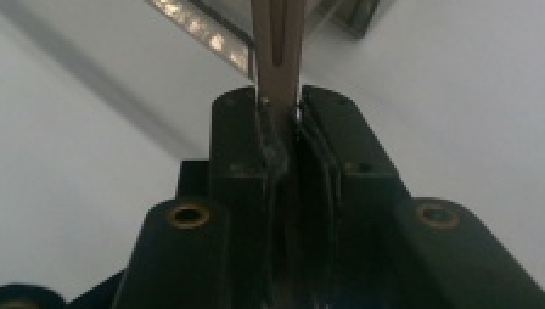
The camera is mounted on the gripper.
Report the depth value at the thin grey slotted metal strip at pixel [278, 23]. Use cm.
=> 9.4 cm
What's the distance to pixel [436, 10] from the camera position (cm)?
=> 26.4 cm
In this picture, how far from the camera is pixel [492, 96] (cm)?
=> 25.2 cm
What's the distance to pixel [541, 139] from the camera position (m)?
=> 0.248 m
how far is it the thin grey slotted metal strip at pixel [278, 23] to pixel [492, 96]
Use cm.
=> 18.8 cm
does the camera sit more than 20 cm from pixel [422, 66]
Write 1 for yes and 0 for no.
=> 1
